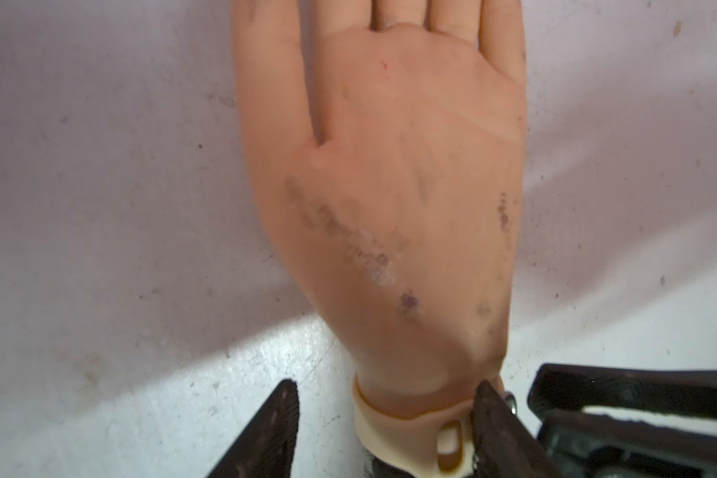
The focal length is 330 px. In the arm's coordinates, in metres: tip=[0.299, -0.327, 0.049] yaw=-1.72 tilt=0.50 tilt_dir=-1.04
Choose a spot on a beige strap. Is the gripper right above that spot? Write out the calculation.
Beige strap: at (438, 429)
Where the gripper would land: (342, 340)
Gap right in the image ≈ 0.014 m
Gap up in the image ≈ -0.006 m
Image right, in the arm's axes = (cos(yaw), sin(yaw)) = (cos(-1.72), sin(-1.72)) = (-0.149, -0.989)
Image up, in the arm's axes = (-sin(yaw), cos(yaw)) = (0.989, -0.149)
Move = gap right × image right + gap up × image up = 0.014 × (-0.149, -0.989) + (-0.006) × (0.989, -0.149) = (-0.008, -0.013) m
Goal = tip + move = (0.299, -0.327) + (-0.008, -0.013) = (0.291, -0.340) m
Distance to move = √((-0.008)² + (-0.013)²) = 0.015 m
Lined up (within 0.02 m)? 0.015 < 0.02, so yes
